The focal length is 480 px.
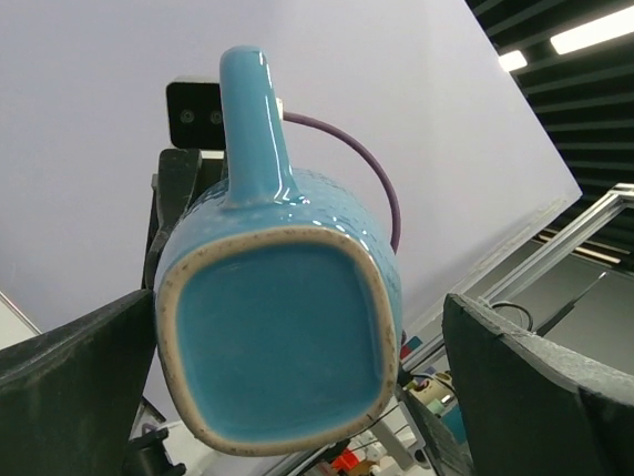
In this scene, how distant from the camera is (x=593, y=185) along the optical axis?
364.1cm

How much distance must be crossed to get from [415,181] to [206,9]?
472mm

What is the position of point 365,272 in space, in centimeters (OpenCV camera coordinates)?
(1.0, 0.7, 10.1)

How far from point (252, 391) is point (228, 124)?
6.6 centimetres

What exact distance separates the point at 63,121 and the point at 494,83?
2.528 feet

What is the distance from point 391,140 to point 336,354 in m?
0.83

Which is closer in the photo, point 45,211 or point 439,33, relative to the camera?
point 45,211

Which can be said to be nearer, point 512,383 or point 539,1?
point 512,383

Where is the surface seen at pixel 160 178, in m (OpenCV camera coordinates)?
(-0.082, -0.031, 0.252)

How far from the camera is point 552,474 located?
7.9 cm

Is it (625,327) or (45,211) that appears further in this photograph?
(625,327)

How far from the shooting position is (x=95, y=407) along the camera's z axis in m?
0.11

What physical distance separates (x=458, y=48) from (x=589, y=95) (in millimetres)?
2575

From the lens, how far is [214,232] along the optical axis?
0.333 feet

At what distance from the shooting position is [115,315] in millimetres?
117

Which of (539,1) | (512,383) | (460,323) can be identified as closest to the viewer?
(512,383)

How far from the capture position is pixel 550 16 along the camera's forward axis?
269.1 centimetres

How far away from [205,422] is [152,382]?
33.39 inches

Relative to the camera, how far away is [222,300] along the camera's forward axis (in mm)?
100

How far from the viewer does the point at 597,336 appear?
3402 mm

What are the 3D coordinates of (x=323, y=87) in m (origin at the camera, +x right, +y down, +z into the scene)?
(0.011, -0.269, 0.859)

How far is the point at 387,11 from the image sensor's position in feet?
2.82

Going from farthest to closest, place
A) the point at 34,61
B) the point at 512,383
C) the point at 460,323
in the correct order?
the point at 34,61 > the point at 460,323 > the point at 512,383
